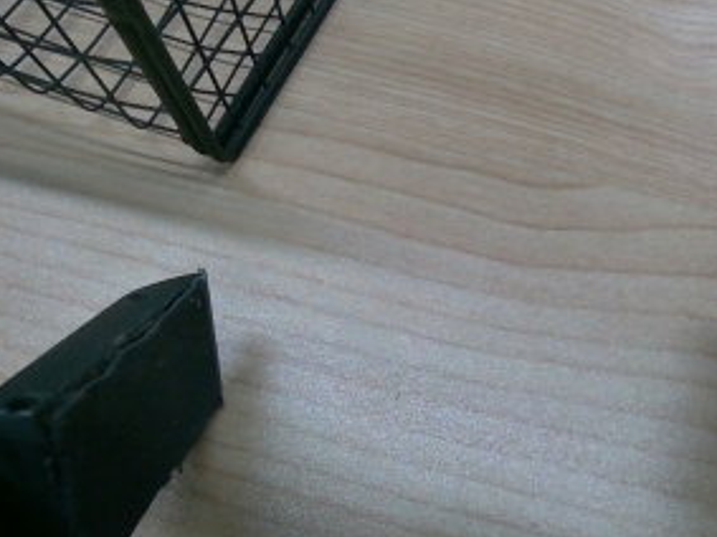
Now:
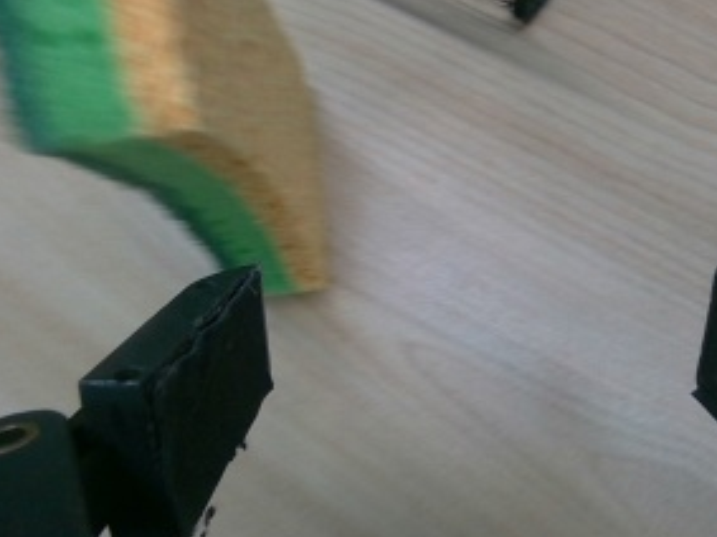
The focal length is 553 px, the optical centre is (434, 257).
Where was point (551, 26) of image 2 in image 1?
[272, 156]
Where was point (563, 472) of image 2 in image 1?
out of view
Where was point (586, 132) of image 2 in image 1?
[352, 323]
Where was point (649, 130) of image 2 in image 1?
[458, 291]
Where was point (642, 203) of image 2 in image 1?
[472, 435]
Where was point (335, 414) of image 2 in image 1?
out of view
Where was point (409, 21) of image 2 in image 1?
[35, 199]
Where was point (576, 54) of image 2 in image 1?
[318, 191]
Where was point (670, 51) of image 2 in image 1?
[464, 154]
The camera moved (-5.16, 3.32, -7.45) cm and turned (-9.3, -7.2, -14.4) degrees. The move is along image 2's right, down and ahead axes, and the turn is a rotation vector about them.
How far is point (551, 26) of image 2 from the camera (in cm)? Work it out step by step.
Match in image 1: (272, 156)
Lens distortion: small
Without the rotation = (272, 156) rotated by (9.3, 7.2, 14.4) degrees = (381, 34)
Parallax in x = 381 - 551 = -170 px
Pixels from centre = 381 - 434 = -53 px
Depth = (focal length × move right - pixels from centre × move ahead) / parallax = (553 × (-5.16) - (-53) × (-7.45)) / (-170) = (-2853.48 - 394.85) / (-170) = -3248.33 / (-170) = 19.1 cm
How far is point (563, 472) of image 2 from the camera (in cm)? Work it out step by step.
Match in image 1: out of view, so can't triangulate
Depth by eye ≈ 14.6 cm
